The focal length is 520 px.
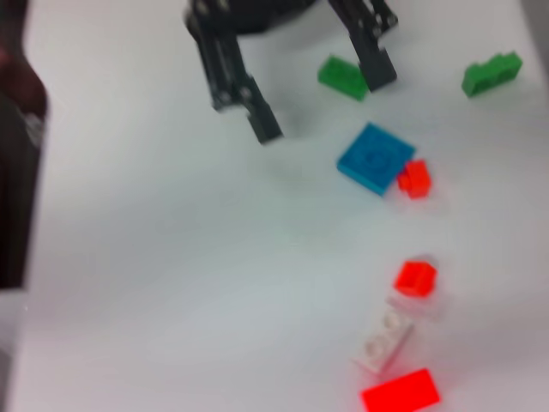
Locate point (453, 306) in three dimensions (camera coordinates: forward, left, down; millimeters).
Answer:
(260, -86, 49)

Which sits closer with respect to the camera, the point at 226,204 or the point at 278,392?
the point at 278,392

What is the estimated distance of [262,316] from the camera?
26.5cm

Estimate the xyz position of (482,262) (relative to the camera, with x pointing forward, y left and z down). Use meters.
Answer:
(0.268, -0.104, 0.027)

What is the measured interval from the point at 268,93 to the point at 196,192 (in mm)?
78

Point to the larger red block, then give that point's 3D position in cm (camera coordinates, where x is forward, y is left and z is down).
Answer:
[401,392], at (23.2, -5.4, 8.2)

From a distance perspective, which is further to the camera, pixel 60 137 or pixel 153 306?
pixel 60 137

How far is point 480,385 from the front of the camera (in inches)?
9.60

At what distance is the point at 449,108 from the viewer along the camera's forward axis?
306 millimetres

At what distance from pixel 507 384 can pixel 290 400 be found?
3.97 inches

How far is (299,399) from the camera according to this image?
0.247m

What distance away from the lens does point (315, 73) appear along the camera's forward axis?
1.069 ft

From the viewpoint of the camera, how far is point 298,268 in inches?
10.79

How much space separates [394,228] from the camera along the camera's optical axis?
279 millimetres

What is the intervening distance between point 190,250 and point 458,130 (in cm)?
16.6

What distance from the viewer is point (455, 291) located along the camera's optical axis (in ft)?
0.862

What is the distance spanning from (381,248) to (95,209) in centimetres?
16.3

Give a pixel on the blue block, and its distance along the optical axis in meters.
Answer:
[375, 158], 0.284 meters
